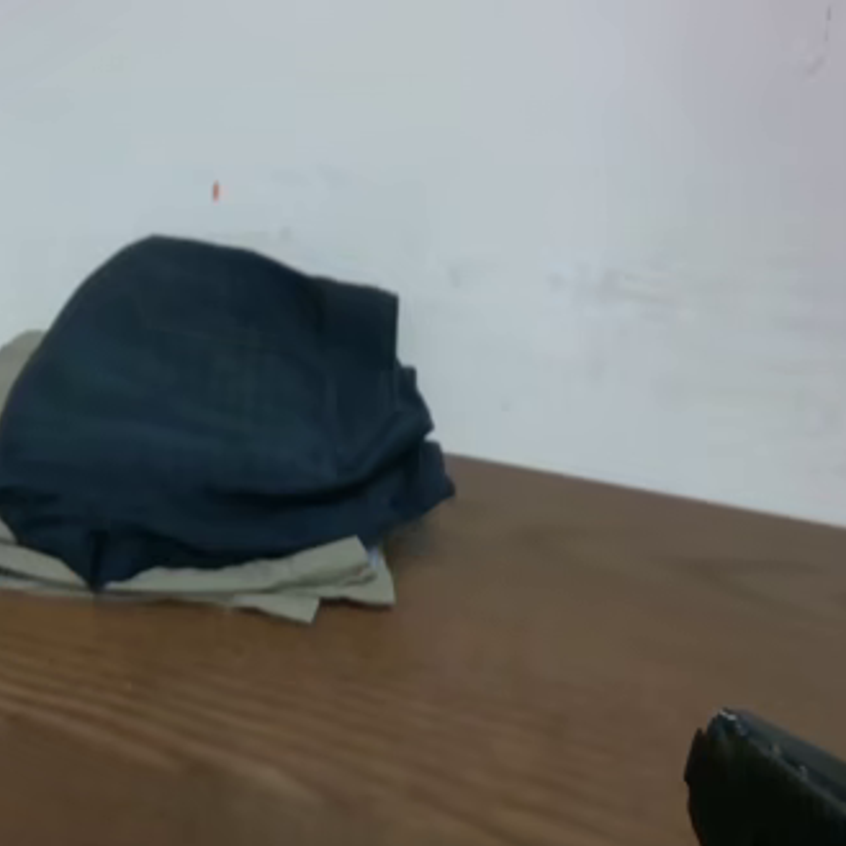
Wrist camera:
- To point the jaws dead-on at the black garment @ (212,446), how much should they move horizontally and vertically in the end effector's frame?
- 0.047 m left and 0.112 m down
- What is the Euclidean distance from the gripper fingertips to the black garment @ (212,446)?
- ~0.349 m
